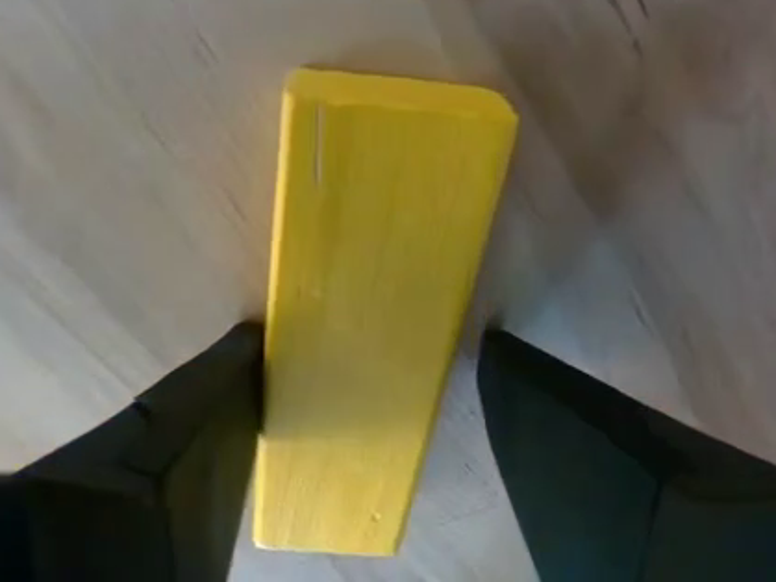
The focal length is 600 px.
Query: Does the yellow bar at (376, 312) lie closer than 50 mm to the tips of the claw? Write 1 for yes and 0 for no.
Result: 1
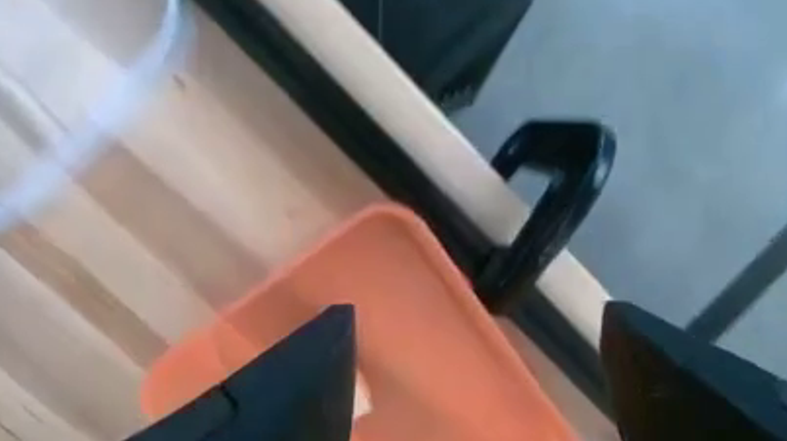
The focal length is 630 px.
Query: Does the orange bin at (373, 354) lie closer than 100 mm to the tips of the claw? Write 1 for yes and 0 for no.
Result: 0
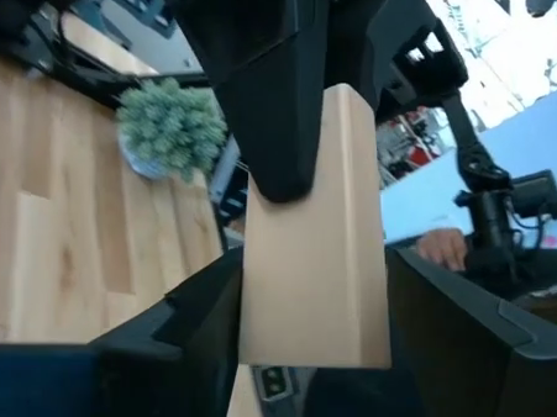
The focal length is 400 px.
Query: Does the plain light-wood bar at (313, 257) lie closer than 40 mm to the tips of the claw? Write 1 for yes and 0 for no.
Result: 1
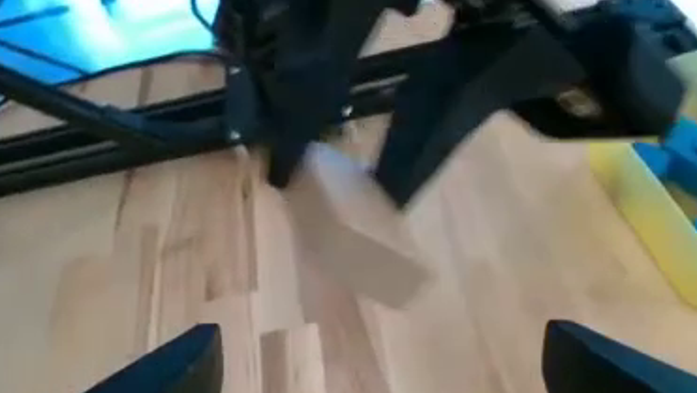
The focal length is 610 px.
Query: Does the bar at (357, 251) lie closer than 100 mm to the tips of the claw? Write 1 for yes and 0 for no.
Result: 1
